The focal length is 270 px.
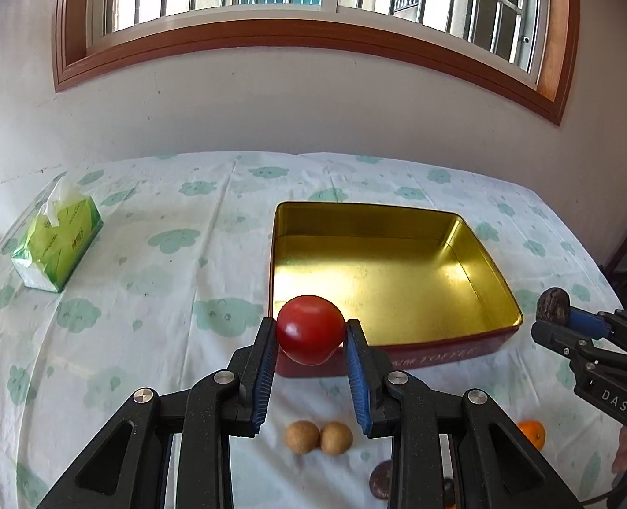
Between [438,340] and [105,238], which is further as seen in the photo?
[105,238]

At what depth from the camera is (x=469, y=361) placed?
0.22 m

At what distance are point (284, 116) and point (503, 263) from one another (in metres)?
0.54

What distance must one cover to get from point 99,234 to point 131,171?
0.20m

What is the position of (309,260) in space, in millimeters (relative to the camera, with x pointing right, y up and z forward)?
(-4, -7, 300)

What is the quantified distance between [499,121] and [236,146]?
726 millimetres

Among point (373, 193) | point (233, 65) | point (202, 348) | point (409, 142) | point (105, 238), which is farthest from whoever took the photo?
point (409, 142)

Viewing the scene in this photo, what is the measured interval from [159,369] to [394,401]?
0.20 metres

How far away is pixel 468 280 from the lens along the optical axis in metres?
0.30

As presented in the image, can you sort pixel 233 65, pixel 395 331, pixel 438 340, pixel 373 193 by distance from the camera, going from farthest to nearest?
pixel 233 65, pixel 373 193, pixel 395 331, pixel 438 340

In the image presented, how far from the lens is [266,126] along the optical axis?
0.58 m

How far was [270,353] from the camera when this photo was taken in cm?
9.3

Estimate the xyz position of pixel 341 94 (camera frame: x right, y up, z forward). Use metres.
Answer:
(0.065, 0.368, 0.541)

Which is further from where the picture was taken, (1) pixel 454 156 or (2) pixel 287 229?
(1) pixel 454 156

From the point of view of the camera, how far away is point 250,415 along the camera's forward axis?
6.2 centimetres

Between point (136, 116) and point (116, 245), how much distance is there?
45.4cm

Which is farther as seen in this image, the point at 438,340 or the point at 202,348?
the point at 202,348

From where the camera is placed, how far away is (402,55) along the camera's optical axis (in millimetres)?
469

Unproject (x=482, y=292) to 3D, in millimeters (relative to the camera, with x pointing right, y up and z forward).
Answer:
(198, -44, 272)

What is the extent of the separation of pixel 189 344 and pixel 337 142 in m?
0.56

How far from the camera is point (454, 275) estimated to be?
0.998 ft

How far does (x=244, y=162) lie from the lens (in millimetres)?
467

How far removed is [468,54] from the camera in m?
0.46
